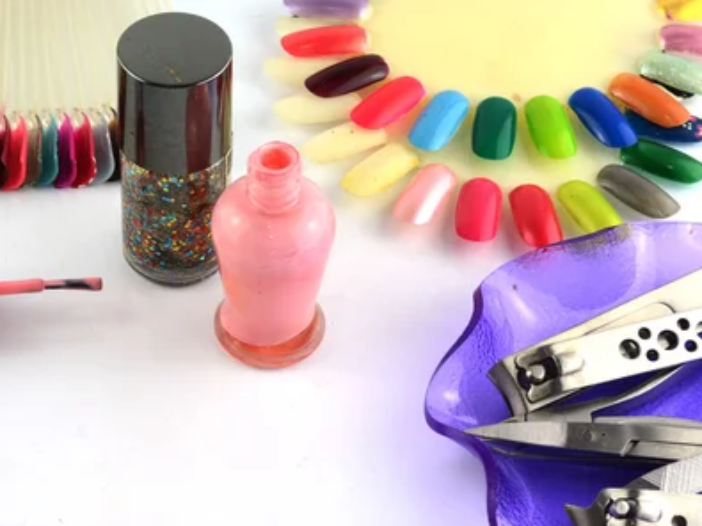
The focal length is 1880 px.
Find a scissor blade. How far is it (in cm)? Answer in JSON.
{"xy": [614, 436], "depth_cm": 44.4}
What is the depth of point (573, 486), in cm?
45.1
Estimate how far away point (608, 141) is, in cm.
52.5
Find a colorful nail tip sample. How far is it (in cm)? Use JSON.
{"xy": [665, 162], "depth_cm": 51.9}
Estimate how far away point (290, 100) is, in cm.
53.2
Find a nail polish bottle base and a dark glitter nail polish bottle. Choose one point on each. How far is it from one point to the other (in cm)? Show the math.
Nail polish bottle base: at (274, 350), depth ~ 48.1 cm
Dark glitter nail polish bottle: at (175, 141), depth ~ 45.5 cm
Gap in the image plane ~ 5.6 cm
Depth gap = 48.1 - 45.5 = 2.6 cm
Straight-line distance = sqrt(gap in the image plane**2 + depth gap**2) = sqrt(5.6**2 + 2.6**2) = 6.2 cm
